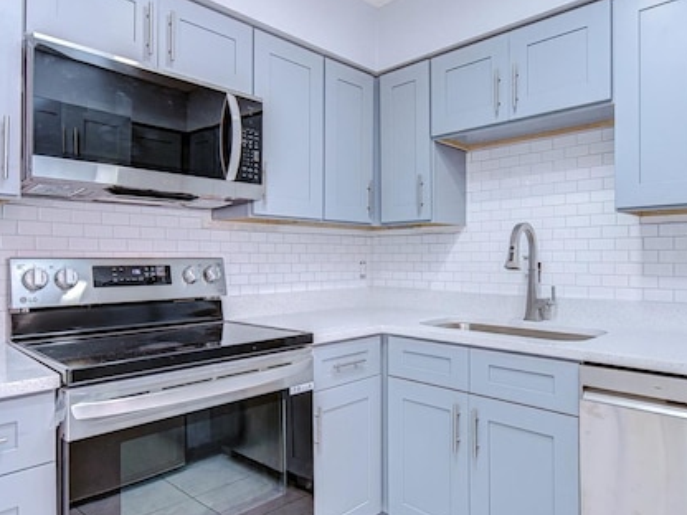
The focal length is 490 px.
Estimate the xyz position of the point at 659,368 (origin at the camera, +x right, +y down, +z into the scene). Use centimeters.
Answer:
(94, 33, 144)

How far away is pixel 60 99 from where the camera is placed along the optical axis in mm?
1562

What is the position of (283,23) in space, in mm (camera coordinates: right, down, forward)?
(-270, -1052, 2259)

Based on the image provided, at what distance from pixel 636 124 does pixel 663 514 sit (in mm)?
1337

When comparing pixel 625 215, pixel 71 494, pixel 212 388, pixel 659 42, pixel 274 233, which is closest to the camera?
pixel 71 494

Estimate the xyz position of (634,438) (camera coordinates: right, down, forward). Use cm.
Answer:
(89, 55, 148)

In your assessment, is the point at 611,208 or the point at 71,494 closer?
the point at 71,494

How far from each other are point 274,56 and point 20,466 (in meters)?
1.83

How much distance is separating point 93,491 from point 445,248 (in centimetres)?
206

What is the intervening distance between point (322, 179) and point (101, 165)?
108 centimetres

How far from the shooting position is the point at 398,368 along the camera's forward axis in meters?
2.17

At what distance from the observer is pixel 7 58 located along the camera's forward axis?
152 cm

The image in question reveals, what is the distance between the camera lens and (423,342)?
209cm

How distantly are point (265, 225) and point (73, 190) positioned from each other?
1.00 metres

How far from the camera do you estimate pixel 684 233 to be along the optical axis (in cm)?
199

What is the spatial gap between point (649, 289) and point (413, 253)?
126cm

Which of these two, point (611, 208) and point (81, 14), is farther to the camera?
point (611, 208)

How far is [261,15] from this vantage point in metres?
2.17

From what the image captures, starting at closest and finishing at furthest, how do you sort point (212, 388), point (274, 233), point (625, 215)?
point (212, 388) < point (625, 215) < point (274, 233)

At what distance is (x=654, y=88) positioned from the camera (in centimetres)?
181

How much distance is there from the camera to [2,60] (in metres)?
1.51

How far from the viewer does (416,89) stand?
2.58 meters

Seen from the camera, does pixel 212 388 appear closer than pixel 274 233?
Yes
